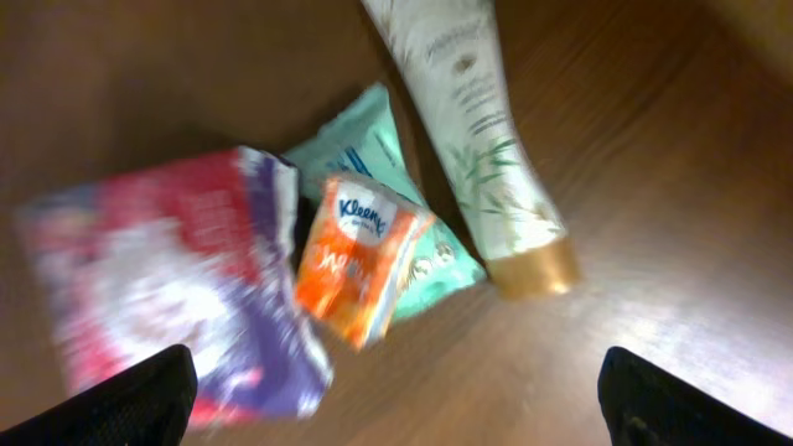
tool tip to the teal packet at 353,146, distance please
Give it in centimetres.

Close to 14.5 cm.

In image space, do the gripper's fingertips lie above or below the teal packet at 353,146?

The gripper's fingertips appear below the teal packet at 353,146 in the picture.

